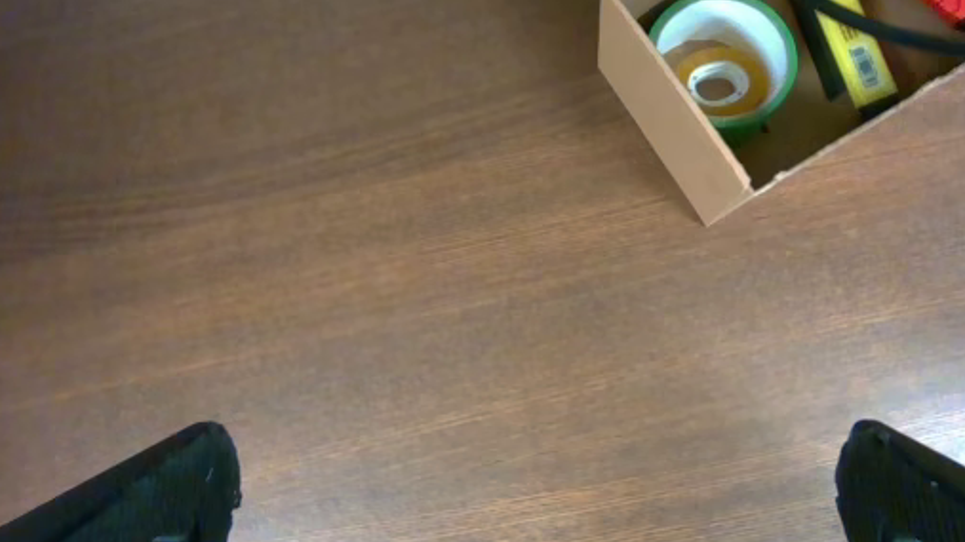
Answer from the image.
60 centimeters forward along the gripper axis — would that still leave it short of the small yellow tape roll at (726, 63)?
no
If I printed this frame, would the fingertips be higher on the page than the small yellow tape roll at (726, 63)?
no
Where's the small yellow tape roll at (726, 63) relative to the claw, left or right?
right
